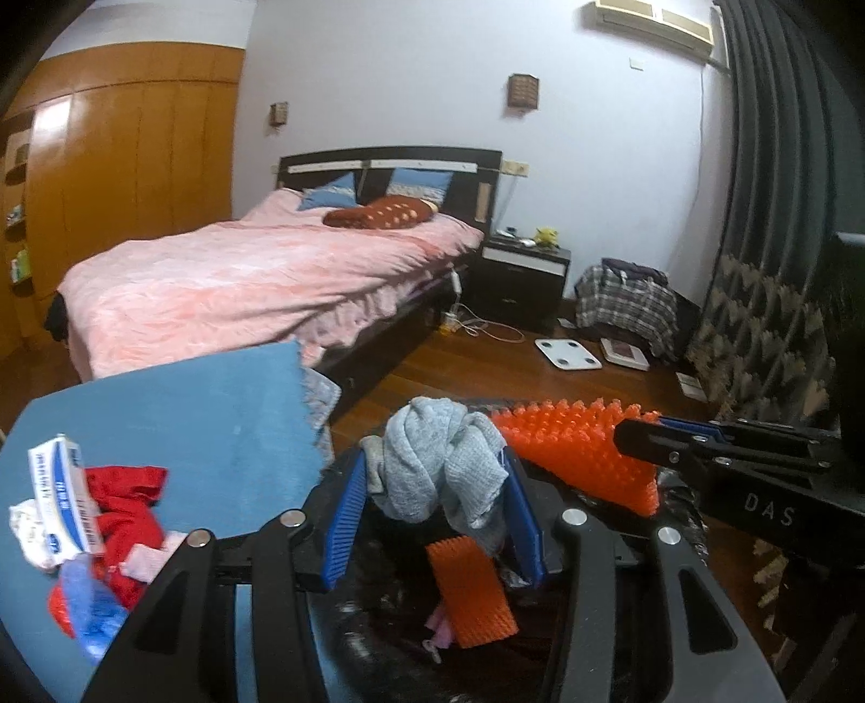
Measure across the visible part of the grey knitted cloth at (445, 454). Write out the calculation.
Physical span ≈ 4.6 cm
Edge pixels: (420, 521), (464, 405)
Span in pixels = √((464 - 420)² + (521 - 405)²) = 124 px
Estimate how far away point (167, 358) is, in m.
0.483
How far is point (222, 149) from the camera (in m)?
2.321
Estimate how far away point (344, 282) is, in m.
0.945
